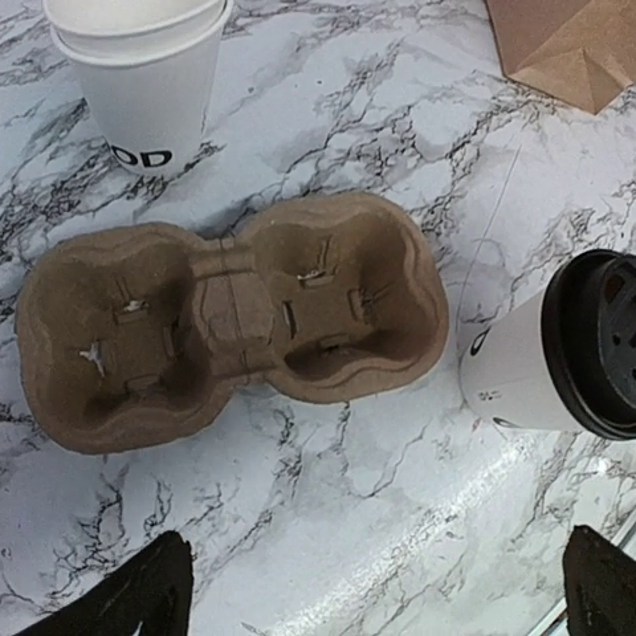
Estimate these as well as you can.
- Starting at the lid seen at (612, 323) and applying the offset to the brown pulp cup carrier twice, on which side of the brown pulp cup carrier do you land, left or right?
= left
- Tapping the lid on its left side as the camera sees it: will that move the lid away from the brown pulp cup carrier?
= yes
